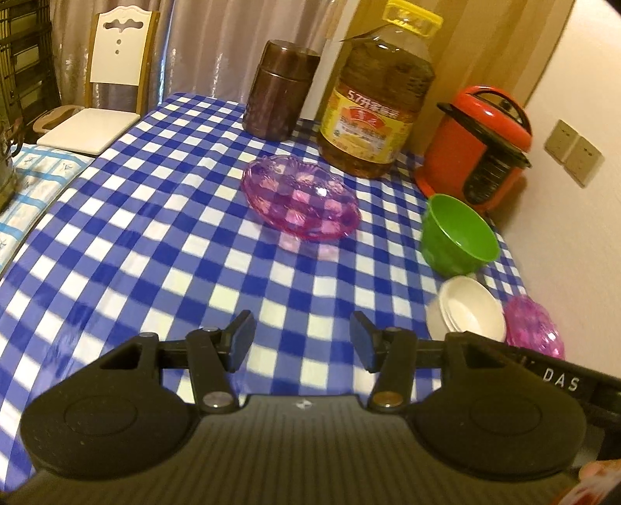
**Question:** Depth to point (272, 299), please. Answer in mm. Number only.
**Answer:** 320

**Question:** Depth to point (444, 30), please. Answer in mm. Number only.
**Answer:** 456

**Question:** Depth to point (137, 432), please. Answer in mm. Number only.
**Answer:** 43

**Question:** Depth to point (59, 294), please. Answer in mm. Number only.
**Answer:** 226

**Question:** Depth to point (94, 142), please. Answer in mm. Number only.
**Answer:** 884

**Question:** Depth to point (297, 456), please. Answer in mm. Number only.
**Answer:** 44

